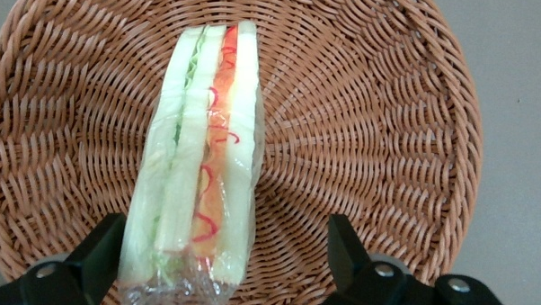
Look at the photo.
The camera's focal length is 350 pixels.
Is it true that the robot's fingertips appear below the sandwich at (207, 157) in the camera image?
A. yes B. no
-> A
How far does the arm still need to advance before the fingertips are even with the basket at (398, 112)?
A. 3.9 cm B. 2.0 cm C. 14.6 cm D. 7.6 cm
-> D
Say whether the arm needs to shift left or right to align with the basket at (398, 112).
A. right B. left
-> A
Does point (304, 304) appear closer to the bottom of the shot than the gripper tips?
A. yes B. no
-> A
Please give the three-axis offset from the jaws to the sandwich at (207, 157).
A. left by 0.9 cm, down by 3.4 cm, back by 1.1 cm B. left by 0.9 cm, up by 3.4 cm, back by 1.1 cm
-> B
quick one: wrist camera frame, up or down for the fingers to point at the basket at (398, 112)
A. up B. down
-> A
